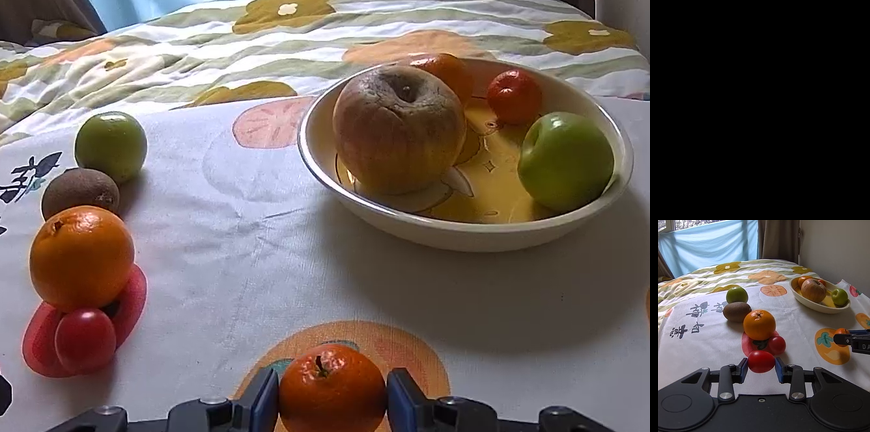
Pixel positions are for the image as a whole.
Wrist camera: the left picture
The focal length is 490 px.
The distance of the wrinkled brown apple seen at 397,128 from the small orange mandarin seen at 332,397 is about 5.8 in.
Checking the small orange mandarin seen at 332,397 against the wrinkled brown apple seen at 397,128, the one with less depth is the small orange mandarin.
The wrinkled brown apple seen at 397,128 is roughly 2.7 in across.
The range from the camera to the cream ceramic bowl seen at 459,236 is 8.3 in.
